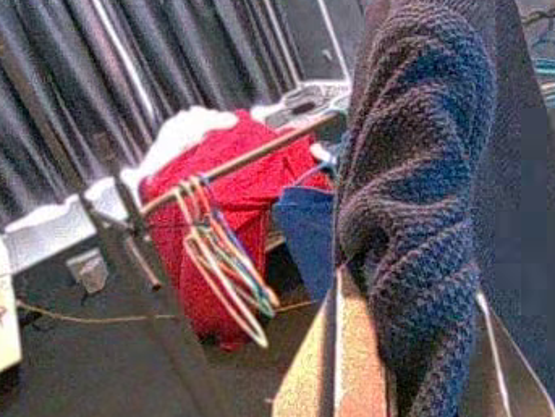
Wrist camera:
Question: What is the depth value of point (353, 204)? In mm, please.
Answer: 82 millimetres.

Question: how far away is point (361, 320) from the camera in this shot
In mm, please.
Answer: 76 millimetres.

Question: Please tell me the depth of point (449, 199) as seen from the camera. In mm, please.
Answer: 78 millimetres.

Question: I'm trying to tell which is farther from the camera, point (431, 408) or point (227, 236).
Answer: Point (227, 236).

Question: At what distance from the camera does point (542, 404) appear? In mm, please.
Answer: 68 millimetres.

